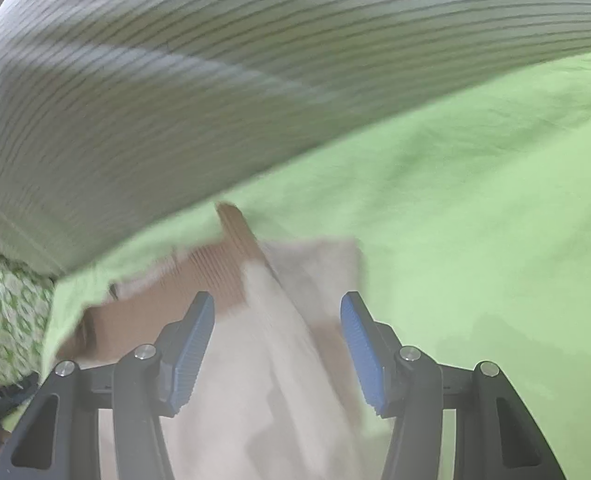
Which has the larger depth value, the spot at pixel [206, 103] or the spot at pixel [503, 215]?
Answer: I think the spot at pixel [206, 103].
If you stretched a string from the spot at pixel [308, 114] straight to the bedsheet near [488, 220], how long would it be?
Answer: Roughly 18.3 cm.
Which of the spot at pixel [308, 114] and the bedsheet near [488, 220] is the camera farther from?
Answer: The spot at pixel [308, 114] is more distant.
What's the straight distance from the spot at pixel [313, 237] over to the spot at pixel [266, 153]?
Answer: Estimated: 9.6 cm.
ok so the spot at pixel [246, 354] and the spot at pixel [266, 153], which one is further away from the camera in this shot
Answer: The spot at pixel [266, 153] is deeper.
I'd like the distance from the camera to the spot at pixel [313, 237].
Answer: Estimated at 25.8 cm.
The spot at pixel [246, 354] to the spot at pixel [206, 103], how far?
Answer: 21.9 cm
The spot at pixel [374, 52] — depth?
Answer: Maybe 20.4 cm.
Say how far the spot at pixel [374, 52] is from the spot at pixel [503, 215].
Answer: Close to 17.5 cm.
